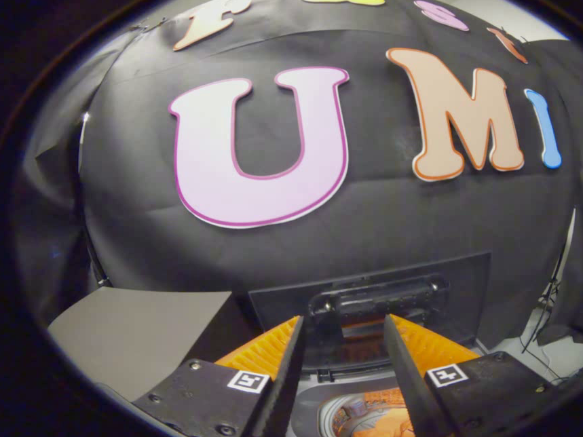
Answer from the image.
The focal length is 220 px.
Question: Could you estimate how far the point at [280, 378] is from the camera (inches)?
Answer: 2.9in

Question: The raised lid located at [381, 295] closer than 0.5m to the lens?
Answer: yep

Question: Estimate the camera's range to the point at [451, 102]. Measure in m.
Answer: 0.257m

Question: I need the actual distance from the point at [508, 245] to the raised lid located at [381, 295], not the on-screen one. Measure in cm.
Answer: 34.6cm

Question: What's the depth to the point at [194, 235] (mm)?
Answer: 315mm

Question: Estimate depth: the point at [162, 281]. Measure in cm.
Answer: 33.3cm

